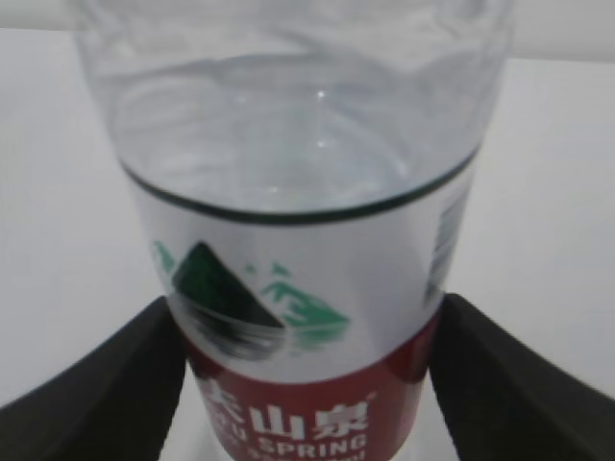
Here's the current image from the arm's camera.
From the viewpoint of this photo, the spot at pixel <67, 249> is 23.5 centimeters away.
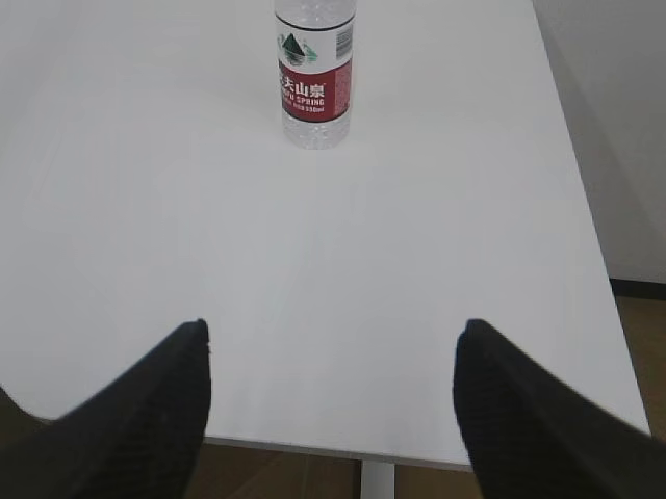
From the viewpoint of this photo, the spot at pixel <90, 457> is 6.8 centimeters away.
